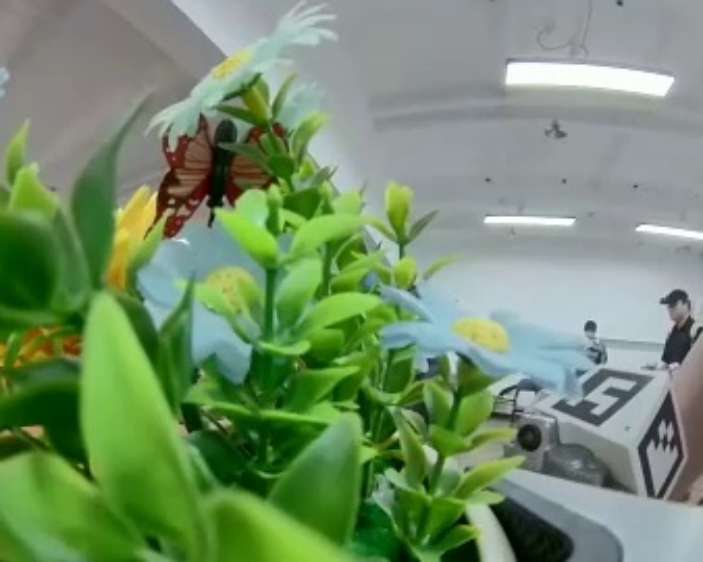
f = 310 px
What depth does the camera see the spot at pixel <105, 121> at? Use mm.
About 2973 millimeters.
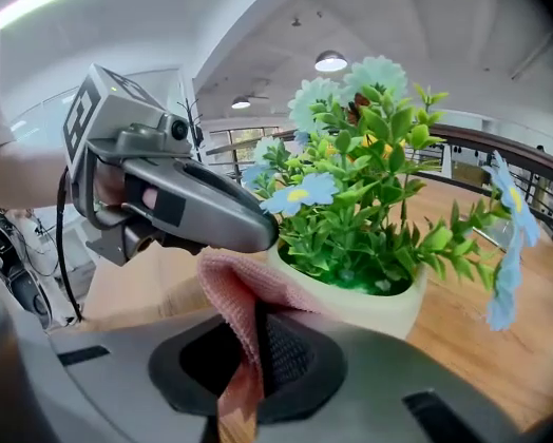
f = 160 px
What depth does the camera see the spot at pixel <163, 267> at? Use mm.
About 233 millimeters.
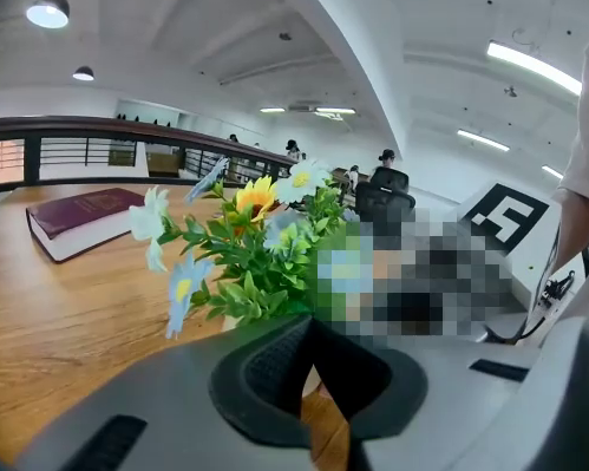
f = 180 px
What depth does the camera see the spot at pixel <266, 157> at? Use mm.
About 1026 millimeters.
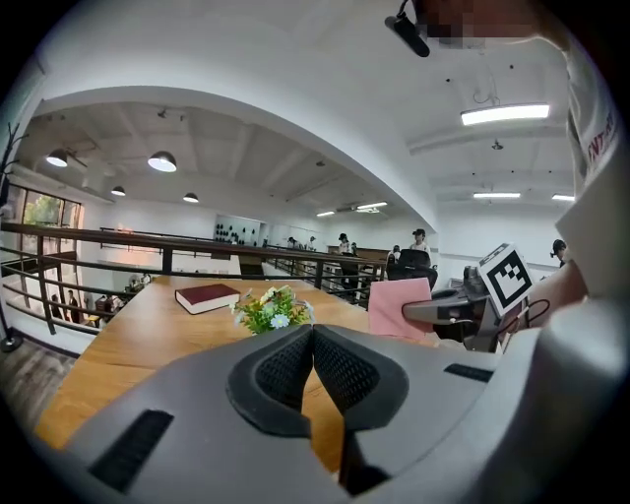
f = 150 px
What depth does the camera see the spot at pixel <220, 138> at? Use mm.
About 2828 millimeters.
